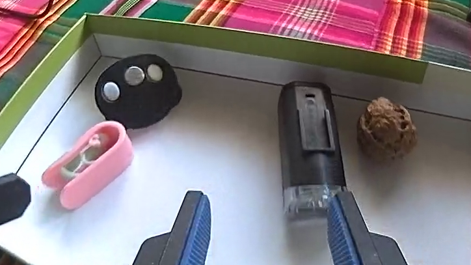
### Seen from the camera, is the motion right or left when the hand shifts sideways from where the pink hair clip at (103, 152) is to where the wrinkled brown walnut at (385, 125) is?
right

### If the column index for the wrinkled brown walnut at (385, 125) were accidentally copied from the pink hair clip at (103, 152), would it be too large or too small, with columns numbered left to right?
too small

